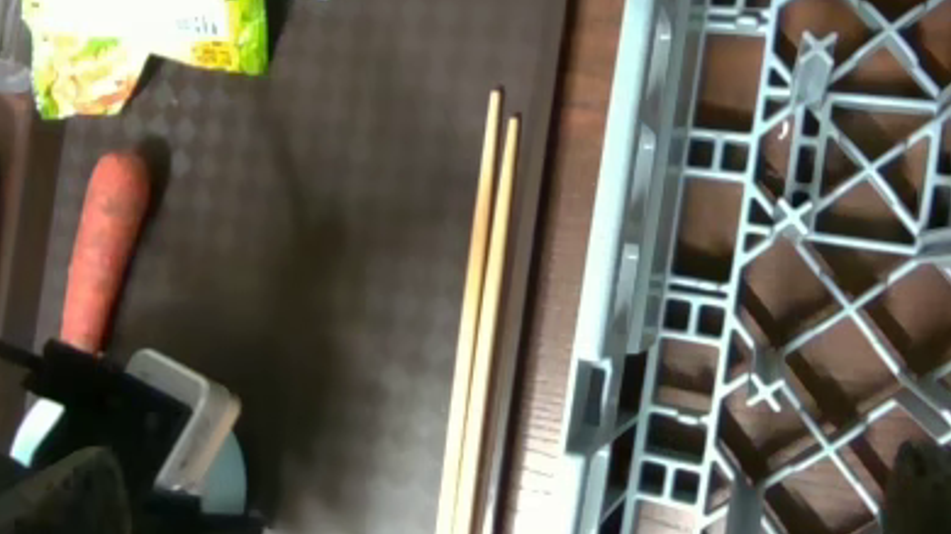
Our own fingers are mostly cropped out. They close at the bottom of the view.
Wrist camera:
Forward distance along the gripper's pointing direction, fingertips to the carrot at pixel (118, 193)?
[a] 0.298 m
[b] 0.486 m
a
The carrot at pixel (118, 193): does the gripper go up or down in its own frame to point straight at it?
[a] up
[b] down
b
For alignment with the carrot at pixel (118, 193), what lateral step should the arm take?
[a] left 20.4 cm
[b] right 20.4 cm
a
